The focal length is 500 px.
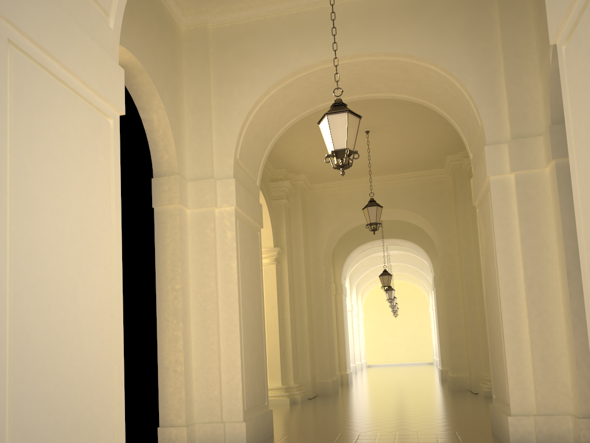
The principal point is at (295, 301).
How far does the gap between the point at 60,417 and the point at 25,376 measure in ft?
1.44

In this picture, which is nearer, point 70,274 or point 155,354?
point 70,274

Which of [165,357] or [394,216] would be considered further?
[394,216]

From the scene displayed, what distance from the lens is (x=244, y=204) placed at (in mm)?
7877

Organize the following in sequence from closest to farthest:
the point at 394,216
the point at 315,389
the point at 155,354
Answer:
the point at 155,354, the point at 315,389, the point at 394,216

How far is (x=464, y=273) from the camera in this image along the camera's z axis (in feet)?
45.7

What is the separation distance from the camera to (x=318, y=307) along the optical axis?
1575 cm

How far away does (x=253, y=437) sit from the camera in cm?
748

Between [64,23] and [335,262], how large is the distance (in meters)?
16.9

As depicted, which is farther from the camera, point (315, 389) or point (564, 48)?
point (315, 389)

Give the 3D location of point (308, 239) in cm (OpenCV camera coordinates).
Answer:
(43, -197, 1595)

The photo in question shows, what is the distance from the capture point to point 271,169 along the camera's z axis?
14277 mm

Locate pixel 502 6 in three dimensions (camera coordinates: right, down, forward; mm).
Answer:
(2801, -3999, 6824)

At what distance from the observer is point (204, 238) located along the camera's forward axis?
7.47 metres

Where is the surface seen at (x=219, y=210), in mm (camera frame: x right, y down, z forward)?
(-1137, -1376, 7569)

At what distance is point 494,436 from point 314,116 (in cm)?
770

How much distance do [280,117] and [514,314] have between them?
487cm

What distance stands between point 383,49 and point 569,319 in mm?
4488

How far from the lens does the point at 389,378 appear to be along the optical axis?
73.6 feet

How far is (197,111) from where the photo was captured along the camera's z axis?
7.68 meters

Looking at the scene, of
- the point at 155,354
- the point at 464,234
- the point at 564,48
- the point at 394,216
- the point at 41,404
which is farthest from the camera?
the point at 394,216

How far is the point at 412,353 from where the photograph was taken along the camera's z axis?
134 ft

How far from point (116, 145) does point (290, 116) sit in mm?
4807
